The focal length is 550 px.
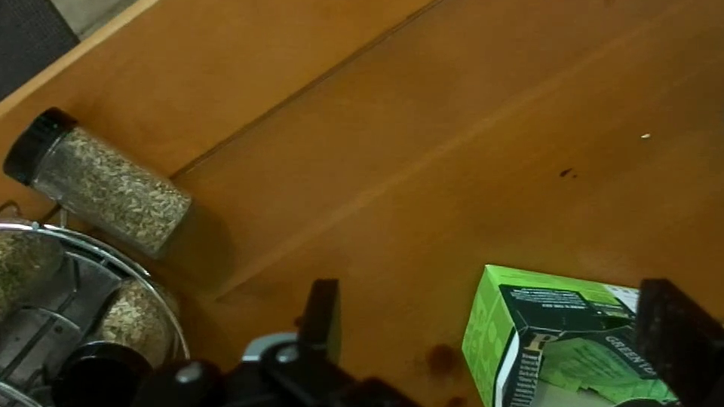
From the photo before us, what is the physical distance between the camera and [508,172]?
13.80 inches

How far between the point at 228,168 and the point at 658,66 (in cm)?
26.8

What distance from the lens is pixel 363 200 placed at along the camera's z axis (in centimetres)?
35.5

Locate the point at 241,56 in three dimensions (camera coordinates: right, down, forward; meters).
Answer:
(-0.068, -0.084, 0.323)

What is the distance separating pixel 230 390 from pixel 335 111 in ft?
0.80

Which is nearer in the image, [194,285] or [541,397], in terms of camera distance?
[541,397]

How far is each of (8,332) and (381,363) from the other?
230 millimetres

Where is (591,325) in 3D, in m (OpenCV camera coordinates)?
(0.130, 0.069, 0.304)

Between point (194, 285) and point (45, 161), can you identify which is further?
point (194, 285)

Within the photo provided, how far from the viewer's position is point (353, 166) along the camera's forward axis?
347 mm

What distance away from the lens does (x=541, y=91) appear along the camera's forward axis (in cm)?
33.4

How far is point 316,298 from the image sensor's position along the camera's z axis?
0.14 metres

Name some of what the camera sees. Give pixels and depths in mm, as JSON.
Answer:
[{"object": "box", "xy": [548, 307], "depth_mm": 322}]

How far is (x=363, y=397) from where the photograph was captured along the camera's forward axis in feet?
0.30

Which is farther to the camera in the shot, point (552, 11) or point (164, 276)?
point (164, 276)

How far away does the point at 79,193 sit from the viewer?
1.015ft

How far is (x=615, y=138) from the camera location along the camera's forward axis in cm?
34.5

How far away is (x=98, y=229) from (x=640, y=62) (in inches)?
13.44
